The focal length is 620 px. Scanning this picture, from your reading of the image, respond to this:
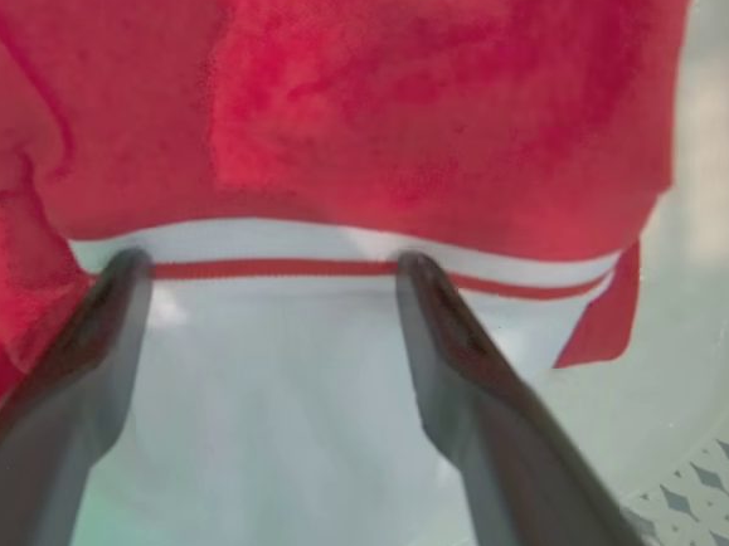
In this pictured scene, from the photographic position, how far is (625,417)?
217 millimetres

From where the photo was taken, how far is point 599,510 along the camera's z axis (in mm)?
71

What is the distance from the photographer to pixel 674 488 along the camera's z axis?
0.21 m

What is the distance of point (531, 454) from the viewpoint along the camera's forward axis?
0.08m

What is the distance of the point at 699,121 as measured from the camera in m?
0.19

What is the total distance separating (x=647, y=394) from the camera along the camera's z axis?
21.9 centimetres

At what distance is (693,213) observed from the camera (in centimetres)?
20.2

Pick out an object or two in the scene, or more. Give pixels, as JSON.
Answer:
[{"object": "clothing", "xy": [231, 57]}]
